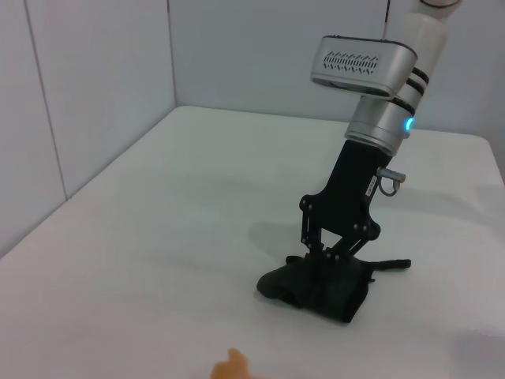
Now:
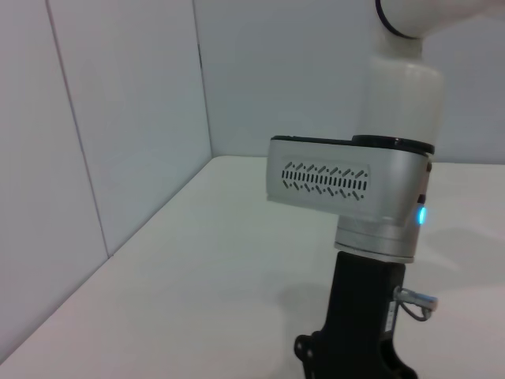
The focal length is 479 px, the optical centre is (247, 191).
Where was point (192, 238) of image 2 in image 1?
[152, 185]
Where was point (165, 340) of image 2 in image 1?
[122, 280]
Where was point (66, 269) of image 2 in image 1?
[24, 208]
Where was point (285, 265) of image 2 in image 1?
[241, 216]
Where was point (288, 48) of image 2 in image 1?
[258, 0]
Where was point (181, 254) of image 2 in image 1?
[141, 200]
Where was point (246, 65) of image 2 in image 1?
[215, 14]
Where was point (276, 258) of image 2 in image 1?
[233, 209]
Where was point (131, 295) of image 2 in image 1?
[89, 237]
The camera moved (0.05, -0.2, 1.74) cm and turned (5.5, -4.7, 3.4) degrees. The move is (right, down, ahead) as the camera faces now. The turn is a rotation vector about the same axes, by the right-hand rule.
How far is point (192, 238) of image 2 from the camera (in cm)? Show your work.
Same point in image 1: (152, 185)
Lens distortion: small
Without the rotation = (152, 185) rotated by (-5.5, 4.7, -3.4) degrees = (193, 235)
Shift in y = 235 - 238 = -3 px, too small to triangulate
Depth by eye ~ 71.0 cm
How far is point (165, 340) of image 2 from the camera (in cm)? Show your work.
Same point in image 1: (122, 280)
Lens distortion: small
Without the rotation = (122, 280) rotated by (-5.5, 4.7, -3.4) degrees = (168, 333)
Shift in y = 333 - 340 = -7 px, too small to triangulate
Depth by eye ~ 51.8 cm
